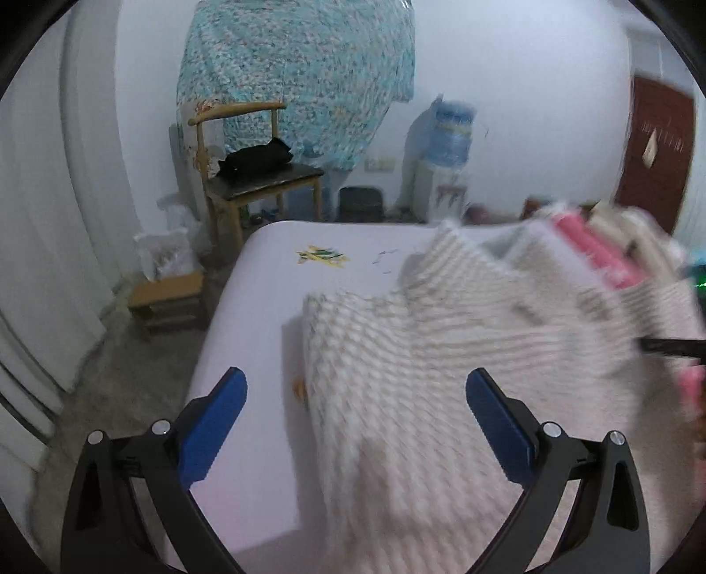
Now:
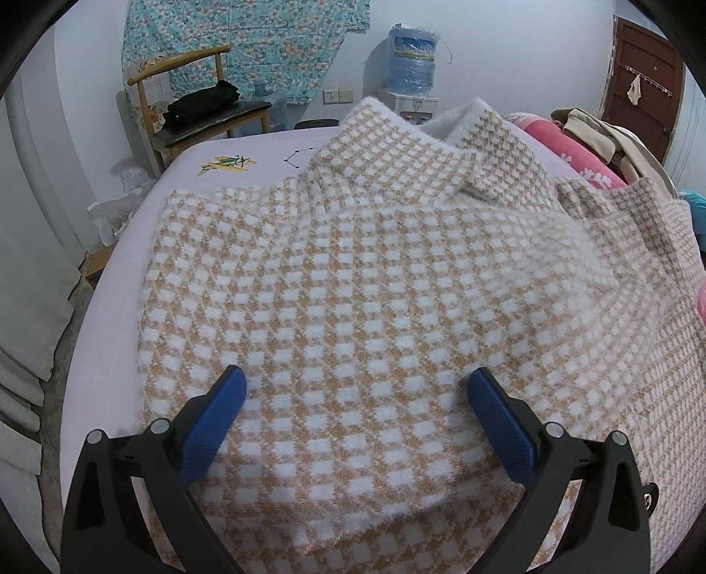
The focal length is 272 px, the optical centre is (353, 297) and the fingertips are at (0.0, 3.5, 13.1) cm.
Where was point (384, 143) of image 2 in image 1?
[462, 268]
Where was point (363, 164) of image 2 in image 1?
[449, 288]
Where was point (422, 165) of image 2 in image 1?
[488, 288]
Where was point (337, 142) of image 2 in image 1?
[430, 268]
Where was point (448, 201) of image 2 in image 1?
[507, 318]
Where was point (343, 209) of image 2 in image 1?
[439, 328]
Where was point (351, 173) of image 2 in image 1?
[441, 296]
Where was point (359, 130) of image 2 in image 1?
[444, 257]
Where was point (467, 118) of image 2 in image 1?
[518, 242]
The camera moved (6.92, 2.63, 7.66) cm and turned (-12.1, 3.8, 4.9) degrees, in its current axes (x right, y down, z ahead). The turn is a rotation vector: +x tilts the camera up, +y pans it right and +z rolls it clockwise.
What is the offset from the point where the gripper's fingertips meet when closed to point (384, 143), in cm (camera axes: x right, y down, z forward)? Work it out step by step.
In image 1: (462, 268)
Lens distortion: too large to triangulate
Depth by eye ≈ 19.5 cm
Right of the camera ≈ 2.5 cm
Down from the camera ≈ -12.6 cm
Offset = (right, down, depth) − fingertips = (2.5, -12.6, 19.5) − (0.0, 3.5, 13.1) = (2.5, -16.1, 6.4) cm
Between the fingers? no
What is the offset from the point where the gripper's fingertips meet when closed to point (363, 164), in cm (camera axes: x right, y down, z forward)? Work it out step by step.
In image 1: (449, 288)
Lens distortion: too large to triangulate
Depth by eye ≈ 18.5 cm
Right of the camera ≈ 0.7 cm
Down from the camera ≈ -9.9 cm
Offset = (right, down, depth) − fingertips = (0.7, -9.9, 18.5) − (0.0, 3.5, 13.1) = (0.7, -13.4, 5.4) cm
Between the fingers? no
